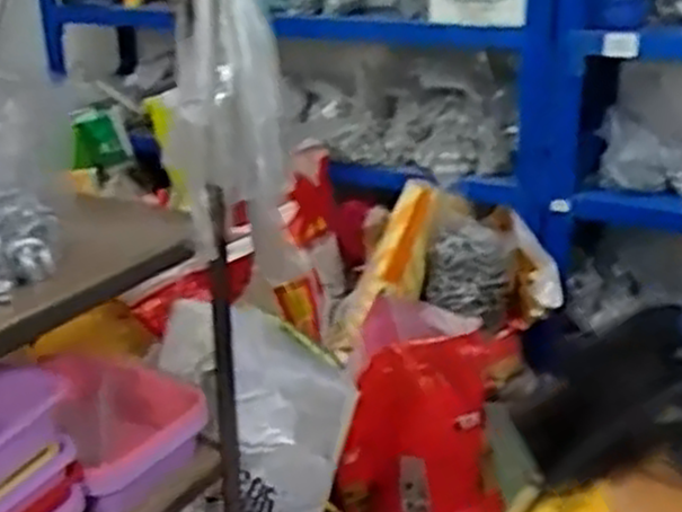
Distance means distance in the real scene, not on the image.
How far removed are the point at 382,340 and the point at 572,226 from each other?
0.964m

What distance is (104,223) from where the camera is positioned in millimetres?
1090

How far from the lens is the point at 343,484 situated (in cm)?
163.8

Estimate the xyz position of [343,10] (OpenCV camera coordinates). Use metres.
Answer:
(0.006, -0.678, 2.408)

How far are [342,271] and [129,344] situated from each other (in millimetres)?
1150

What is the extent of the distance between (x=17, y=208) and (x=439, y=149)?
1.698 meters

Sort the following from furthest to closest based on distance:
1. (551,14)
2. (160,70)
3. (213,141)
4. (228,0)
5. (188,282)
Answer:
(160,70), (551,14), (188,282), (213,141), (228,0)

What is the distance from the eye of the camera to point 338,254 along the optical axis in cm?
268.6

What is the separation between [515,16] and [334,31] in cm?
48.3

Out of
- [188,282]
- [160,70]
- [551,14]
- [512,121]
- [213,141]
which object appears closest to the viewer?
[213,141]

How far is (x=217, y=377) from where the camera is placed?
1.277 metres

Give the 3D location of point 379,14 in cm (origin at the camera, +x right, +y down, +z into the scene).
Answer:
(11.4, -71.7, 258.1)

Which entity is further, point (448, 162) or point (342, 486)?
point (448, 162)

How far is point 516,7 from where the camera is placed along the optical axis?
86.88 inches

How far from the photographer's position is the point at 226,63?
98.8 centimetres

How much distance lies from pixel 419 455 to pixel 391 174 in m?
1.150

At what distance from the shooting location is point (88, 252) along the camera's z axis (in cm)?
102.6

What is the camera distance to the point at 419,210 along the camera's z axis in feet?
7.479

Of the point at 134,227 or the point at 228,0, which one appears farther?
the point at 134,227

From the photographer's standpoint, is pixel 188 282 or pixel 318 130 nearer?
pixel 188 282

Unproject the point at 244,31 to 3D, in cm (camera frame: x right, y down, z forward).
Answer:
(-10.9, -25.4, 98.6)

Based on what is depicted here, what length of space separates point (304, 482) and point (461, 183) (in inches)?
51.21

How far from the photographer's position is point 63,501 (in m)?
1.043
